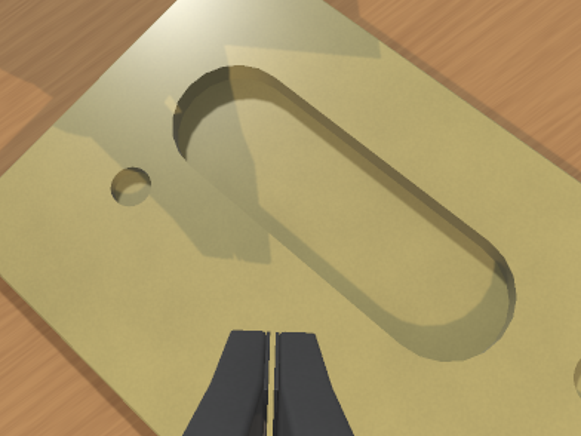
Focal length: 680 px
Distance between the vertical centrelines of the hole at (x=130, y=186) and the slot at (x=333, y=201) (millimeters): 54
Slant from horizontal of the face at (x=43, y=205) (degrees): 0
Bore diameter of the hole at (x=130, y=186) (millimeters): 11
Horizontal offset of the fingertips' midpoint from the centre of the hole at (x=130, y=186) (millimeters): 63
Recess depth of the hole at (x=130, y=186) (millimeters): 4
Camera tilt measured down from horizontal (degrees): 73
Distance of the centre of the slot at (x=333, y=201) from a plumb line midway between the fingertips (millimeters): 44
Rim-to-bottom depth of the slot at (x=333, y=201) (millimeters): 8
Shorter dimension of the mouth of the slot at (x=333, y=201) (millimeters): 34
